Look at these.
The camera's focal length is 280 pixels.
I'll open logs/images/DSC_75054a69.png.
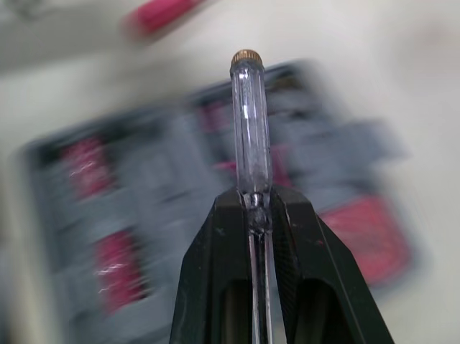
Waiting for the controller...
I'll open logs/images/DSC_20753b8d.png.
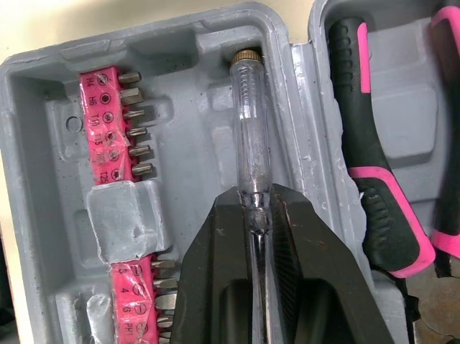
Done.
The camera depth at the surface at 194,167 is 4.5 in.
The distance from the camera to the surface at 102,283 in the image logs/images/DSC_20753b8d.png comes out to 4.7 in.
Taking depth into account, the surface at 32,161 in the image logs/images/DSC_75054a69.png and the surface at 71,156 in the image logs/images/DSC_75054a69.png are 1.1 in apart.
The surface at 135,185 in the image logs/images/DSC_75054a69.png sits 8.6 in from the camera.
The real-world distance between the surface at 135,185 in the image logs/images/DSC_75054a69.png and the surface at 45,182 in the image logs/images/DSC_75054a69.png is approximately 2.7 in.
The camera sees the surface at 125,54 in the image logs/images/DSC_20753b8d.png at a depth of 4.3 in.
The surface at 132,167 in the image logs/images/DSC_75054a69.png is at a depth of 8.8 in.
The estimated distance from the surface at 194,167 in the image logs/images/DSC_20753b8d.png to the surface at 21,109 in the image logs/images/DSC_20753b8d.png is 2.9 in.
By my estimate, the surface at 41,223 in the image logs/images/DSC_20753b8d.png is 4.5 in from the camera.
